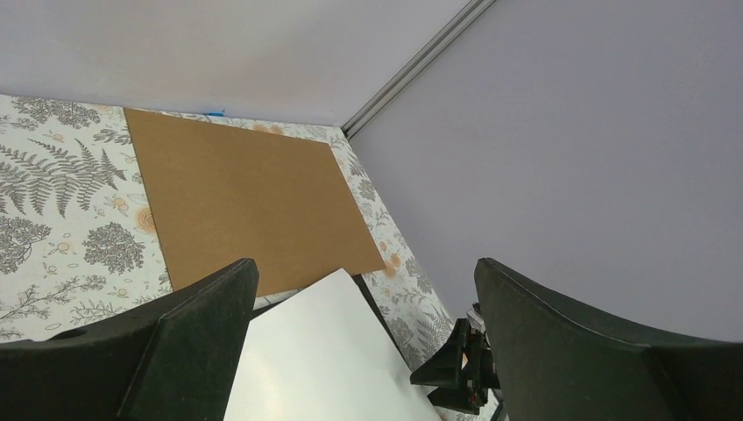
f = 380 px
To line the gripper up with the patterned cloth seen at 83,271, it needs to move 29.5 cm left.
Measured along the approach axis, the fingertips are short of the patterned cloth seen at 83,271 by 11.9 cm.
